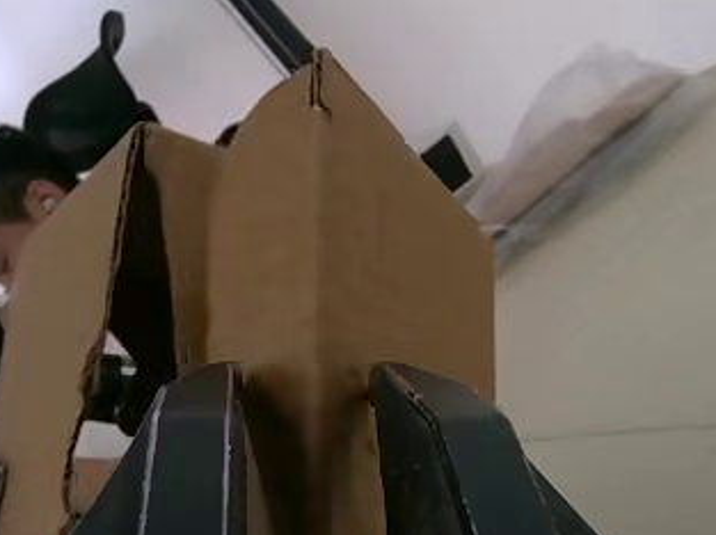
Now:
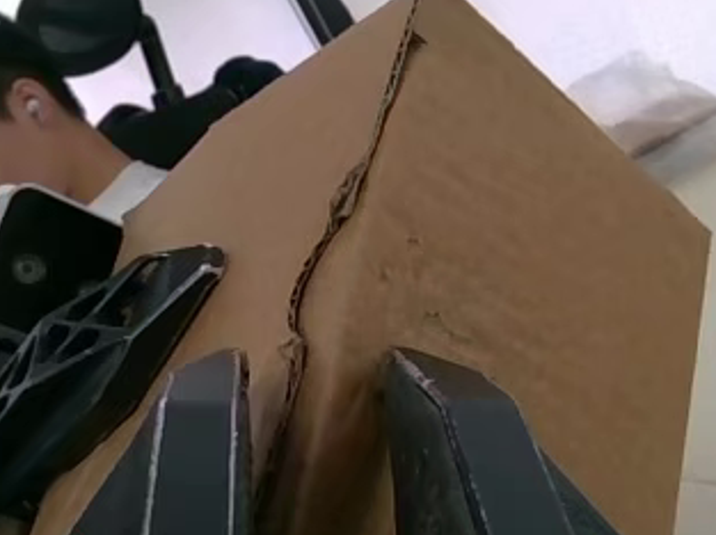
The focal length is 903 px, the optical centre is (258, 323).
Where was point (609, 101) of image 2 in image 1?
[578, 96]
